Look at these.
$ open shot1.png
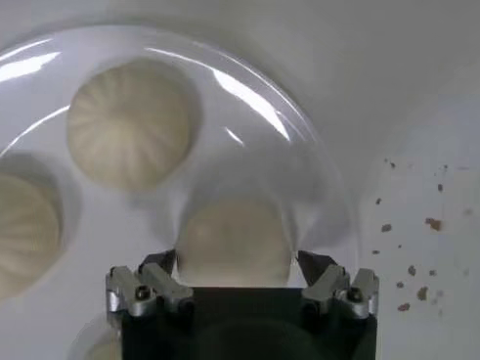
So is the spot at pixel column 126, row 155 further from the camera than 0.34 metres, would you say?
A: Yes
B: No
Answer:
B
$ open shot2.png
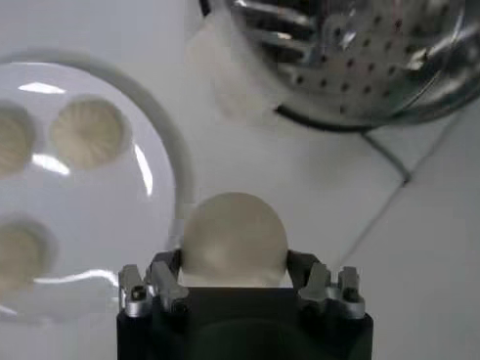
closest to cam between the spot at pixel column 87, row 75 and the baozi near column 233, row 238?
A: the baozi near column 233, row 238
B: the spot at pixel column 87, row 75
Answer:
A
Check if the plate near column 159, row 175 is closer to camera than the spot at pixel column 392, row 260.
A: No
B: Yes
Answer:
B
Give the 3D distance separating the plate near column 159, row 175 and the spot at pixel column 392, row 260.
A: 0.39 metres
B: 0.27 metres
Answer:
A
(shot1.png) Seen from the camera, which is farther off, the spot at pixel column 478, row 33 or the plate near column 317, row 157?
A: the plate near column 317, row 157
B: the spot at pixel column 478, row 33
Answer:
B
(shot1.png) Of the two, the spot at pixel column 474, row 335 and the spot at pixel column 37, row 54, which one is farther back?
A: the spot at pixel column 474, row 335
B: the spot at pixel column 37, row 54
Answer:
A
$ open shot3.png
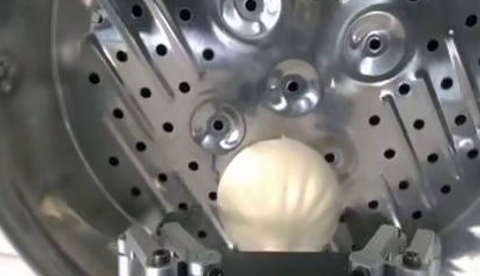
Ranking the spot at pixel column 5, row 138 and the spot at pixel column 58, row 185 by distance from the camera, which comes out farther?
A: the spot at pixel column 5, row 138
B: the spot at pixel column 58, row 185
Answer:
B
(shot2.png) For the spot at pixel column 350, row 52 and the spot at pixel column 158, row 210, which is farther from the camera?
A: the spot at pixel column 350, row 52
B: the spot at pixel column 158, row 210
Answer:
B
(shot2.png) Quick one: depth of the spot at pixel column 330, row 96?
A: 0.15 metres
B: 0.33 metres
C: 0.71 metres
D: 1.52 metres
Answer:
B
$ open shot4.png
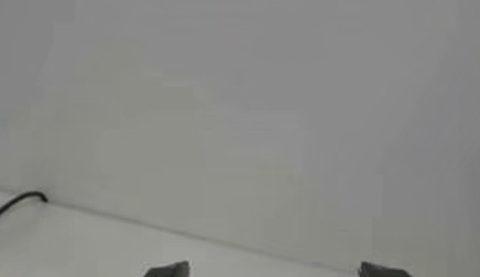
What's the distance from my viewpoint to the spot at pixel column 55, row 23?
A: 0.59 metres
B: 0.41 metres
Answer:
A
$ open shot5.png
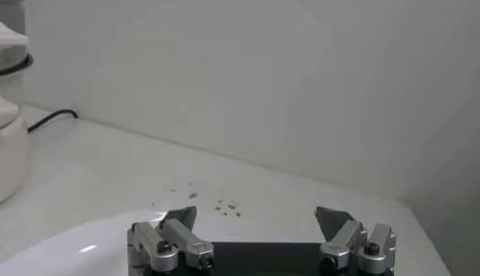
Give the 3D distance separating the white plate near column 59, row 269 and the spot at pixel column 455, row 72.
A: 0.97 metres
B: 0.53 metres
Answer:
B
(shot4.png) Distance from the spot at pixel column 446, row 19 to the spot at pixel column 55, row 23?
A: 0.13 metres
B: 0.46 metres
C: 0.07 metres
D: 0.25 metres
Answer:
B
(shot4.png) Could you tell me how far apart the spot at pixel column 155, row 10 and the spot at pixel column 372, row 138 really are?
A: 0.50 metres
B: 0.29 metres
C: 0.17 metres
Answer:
B
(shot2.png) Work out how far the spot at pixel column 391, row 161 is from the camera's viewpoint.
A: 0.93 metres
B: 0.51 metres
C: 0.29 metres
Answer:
B
